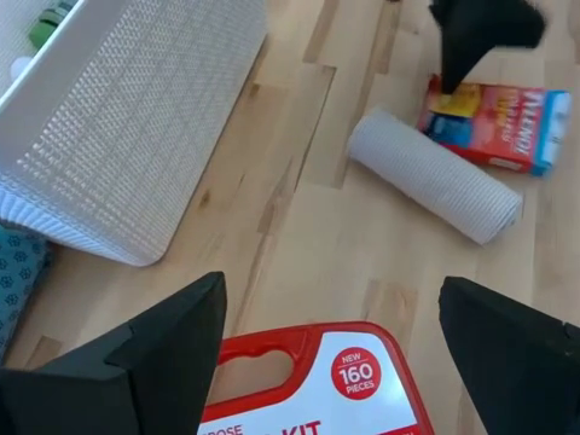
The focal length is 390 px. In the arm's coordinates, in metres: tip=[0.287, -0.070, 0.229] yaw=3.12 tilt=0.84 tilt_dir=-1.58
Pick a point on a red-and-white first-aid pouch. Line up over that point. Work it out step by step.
Red-and-white first-aid pouch: pixel (348, 393)
Where the gripper would land: (315, 369)
Error right in the image ≈ 0.020 m
Error up in the image ≈ -0.015 m
Image right, in the arm's axes = (cos(yaw), sin(yaw)) = (cos(3.12), sin(3.12)) = (-1.000, 0.022)
Image up, in the arm's axes = (-sin(yaw), cos(yaw)) = (-0.022, -1.000)
Move = error right * image right + error up * image up = 0.020 * (-1.000, 0.022) + (-0.015) * (-0.022, -1.000) = (-0.020, 0.015) m
Target = tip + move = (0.287, -0.070) + (-0.020, 0.015) = (0.267, -0.055) m
Distance to move = sqrt((-0.020)^2 + 0.015^2) = 0.025 m
Lined up before moving (within 0.02 m)? 0.025 >= 0.02, so no
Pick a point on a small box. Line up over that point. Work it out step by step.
Small box: pixel (499, 125)
Where the gripper would land: (315, 369)
Error right in the image ≈ 0.186 m
Error up in the image ≈ 0.230 m
Image right, in the arm's axes = (cos(yaw), sin(yaw)) = (cos(3.12), sin(3.12)) = (-1.000, 0.022)
Image up, in the arm's axes = (-sin(yaw), cos(yaw)) = (-0.022, -1.000)
Move = error right * image right + error up * image up = 0.186 * (-1.000, 0.022) + 0.230 * (-0.022, -1.000) = (-0.191, -0.226) m
Target = tip + move = (0.287, -0.070) + (-0.191, -0.226) = (0.096, -0.296) m
Distance to move = sqrt((-0.191)^2 + (-0.226)^2) = 0.296 m
Lined up before moving (within 0.02 m)? 0.296 >= 0.02, so no
